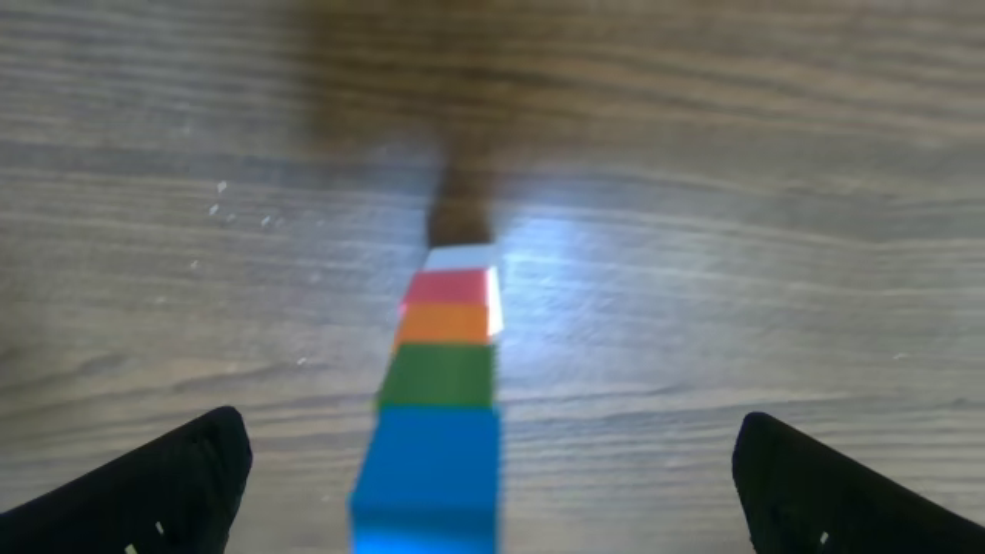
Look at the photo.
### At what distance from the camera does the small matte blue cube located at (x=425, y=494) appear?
About 3.9 in.

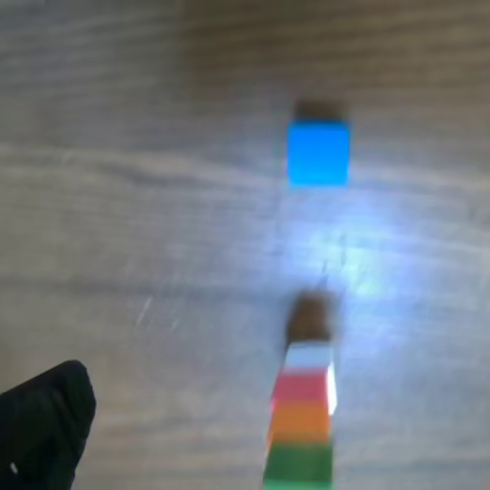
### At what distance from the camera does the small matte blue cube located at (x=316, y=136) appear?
About 7.7 in.

